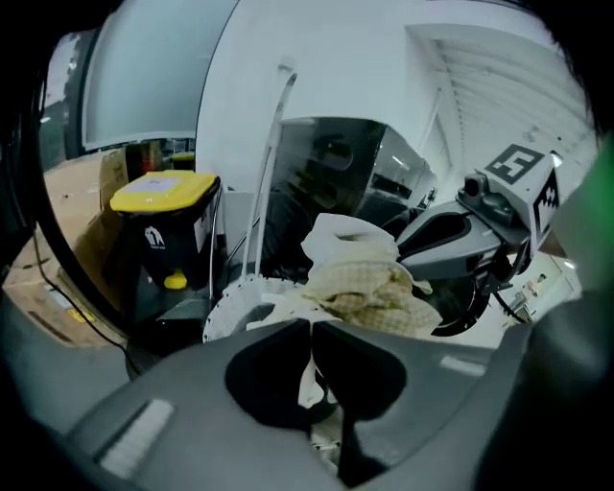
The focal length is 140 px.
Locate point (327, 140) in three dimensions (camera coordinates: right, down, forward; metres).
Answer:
(0.043, -0.253, 0.286)

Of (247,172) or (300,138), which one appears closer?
(300,138)

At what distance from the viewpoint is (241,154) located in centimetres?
64.6

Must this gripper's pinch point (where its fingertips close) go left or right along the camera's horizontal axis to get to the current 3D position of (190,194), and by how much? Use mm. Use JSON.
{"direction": "left", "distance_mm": 431}

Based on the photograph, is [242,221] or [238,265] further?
[238,265]

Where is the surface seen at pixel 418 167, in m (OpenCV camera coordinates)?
(0.271, -0.204, 0.279)

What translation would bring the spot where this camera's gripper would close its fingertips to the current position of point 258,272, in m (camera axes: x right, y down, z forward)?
(-0.208, 0.038, 0.441)

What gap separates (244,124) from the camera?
55.7 cm

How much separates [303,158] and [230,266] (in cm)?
68.0

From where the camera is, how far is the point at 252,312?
449 millimetres

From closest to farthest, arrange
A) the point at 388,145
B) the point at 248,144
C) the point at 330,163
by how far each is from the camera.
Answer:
the point at 388,145
the point at 330,163
the point at 248,144

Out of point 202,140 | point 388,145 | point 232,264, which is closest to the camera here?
point 388,145

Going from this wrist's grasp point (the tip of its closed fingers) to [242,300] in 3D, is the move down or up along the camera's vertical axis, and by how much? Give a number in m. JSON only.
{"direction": "down", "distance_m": 0.094}

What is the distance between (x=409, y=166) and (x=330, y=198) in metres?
0.20

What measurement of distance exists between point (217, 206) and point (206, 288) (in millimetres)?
423

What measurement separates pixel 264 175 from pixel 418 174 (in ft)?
1.38

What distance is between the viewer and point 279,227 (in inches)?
22.81

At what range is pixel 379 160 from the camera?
0.718 feet

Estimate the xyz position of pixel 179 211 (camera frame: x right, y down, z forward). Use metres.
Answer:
(-0.427, -0.127, 0.377)

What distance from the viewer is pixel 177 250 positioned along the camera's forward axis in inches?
18.79

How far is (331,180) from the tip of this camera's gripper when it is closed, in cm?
28.9

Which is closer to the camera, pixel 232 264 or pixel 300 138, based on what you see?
pixel 300 138

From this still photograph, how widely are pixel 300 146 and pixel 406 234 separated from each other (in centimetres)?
39.4

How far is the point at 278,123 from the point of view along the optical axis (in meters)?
0.29

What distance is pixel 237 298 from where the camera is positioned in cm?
36.4

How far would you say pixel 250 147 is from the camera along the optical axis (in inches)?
25.49

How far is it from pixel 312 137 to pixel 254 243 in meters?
0.66
